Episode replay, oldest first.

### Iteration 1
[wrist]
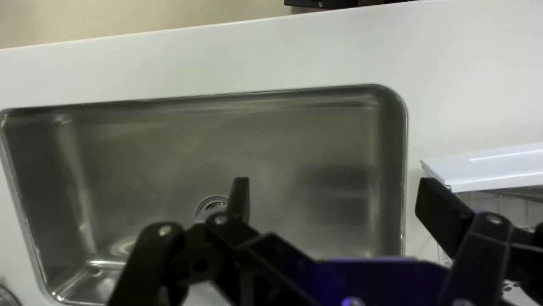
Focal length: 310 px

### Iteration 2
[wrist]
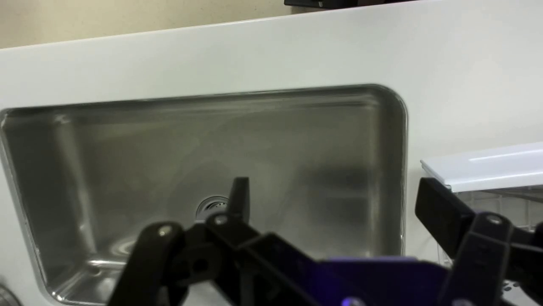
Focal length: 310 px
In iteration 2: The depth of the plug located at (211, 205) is 0.70 m.
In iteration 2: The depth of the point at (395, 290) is 0.08 m.
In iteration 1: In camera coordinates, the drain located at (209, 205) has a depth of 0.70 m.
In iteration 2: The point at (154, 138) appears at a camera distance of 0.68 m.
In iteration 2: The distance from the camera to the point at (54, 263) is 0.69 m.
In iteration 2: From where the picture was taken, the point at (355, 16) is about 0.44 m away.
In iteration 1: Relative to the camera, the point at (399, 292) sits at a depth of 0.08 m.
